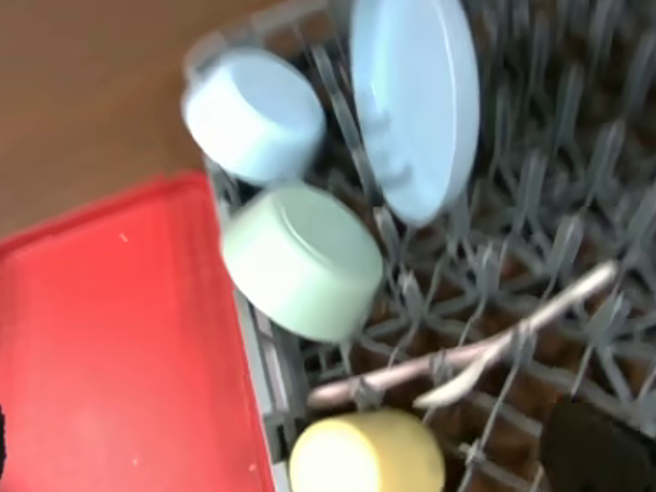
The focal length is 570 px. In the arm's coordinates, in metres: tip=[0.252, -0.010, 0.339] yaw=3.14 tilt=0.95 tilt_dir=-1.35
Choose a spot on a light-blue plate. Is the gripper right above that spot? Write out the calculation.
Light-blue plate: pixel (418, 74)
Spot straight below the gripper: (410, 484)
Offset right in the picture ≈ 0.037 m
Offset up in the picture ≈ 0.276 m
Picture right, in the arm's axes = (cos(yaw), sin(yaw)) = (cos(3.14), sin(3.14)) = (-1.000, 0.002)
Picture up, in the arm's axes = (-sin(yaw), cos(yaw)) = (-0.002, -1.000)
Move = offset right × picture right + offset up × picture up = 0.037 × (-1.000, 0.002) + 0.276 × (-0.002, -1.000) = (-0.038, -0.276) m
Goal = tip + move = (0.252, -0.010) + (-0.038, -0.276) = (0.214, -0.286) m
Length of the move = √((-0.038)² + (-0.276)²) = 0.279 m
Lined up (within 0.02 m)? 0.279 ≥ 0.02, so no
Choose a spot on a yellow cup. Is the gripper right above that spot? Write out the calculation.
Yellow cup: pixel (364, 468)
Spot straight below the gripper: (410, 484)
Offset right in the picture ≈ -0.022 m
Offset up in the picture ≈ 0.008 m
Picture right, in the arm's axes = (cos(yaw), sin(yaw)) = (cos(3.14), sin(3.14)) = (-1.000, 0.002)
Picture up, in the arm's axes = (-sin(yaw), cos(yaw)) = (-0.002, -1.000)
Move = offset right × picture right + offset up × picture up = -0.022 × (-1.000, 0.002) + 0.008 × (-0.002, -1.000) = (0.022, -0.008) m
Goal = tip + move = (0.252, -0.010) + (0.022, -0.008) = (0.274, -0.018) m
Length of the move = √(0.022² + (-0.008)²) = 0.023 m
Lined up (within 0.02 m)? 0.023 ≥ 0.02, so no
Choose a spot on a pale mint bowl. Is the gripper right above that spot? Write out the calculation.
Pale mint bowl: pixel (303, 256)
Spot straight below the gripper: (410, 484)
Offset right in the picture ≈ -0.049 m
Offset up in the picture ≈ 0.129 m
Picture right, in the arm's axes = (cos(yaw), sin(yaw)) = (cos(3.14), sin(3.14)) = (-1.000, 0.002)
Picture up, in the arm's axes = (-sin(yaw), cos(yaw)) = (-0.002, -1.000)
Move = offset right × picture right + offset up × picture up = -0.049 × (-1.000, 0.002) + 0.129 × (-0.002, -1.000) = (0.049, -0.129) m
Goal = tip + move = (0.252, -0.010) + (0.049, -0.129) = (0.301, -0.139) m
Length of the move = √(0.049² + (-0.129)²) = 0.138 m
Lined up (within 0.02 m)? 0.138 ≥ 0.02, so no
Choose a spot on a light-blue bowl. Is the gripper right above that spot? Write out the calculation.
Light-blue bowl: pixel (254, 119)
Spot straight below the gripper: (410, 484)
Offset right in the picture ≈ -0.087 m
Offset up in the picture ≈ 0.251 m
Picture right, in the arm's axes = (cos(yaw), sin(yaw)) = (cos(3.14), sin(3.14)) = (-1.000, 0.002)
Picture up, in the arm's axes = (-sin(yaw), cos(yaw)) = (-0.002, -1.000)
Move = offset right × picture right + offset up × picture up = -0.087 × (-1.000, 0.002) + 0.251 × (-0.002, -1.000) = (0.086, -0.251) m
Goal = tip + move = (0.252, -0.010) + (0.086, -0.251) = (0.338, -0.261) m
Length of the move = √(0.086² + (-0.251)²) = 0.265 m
Lined up (within 0.02 m)? 0.265 ≥ 0.02, so no
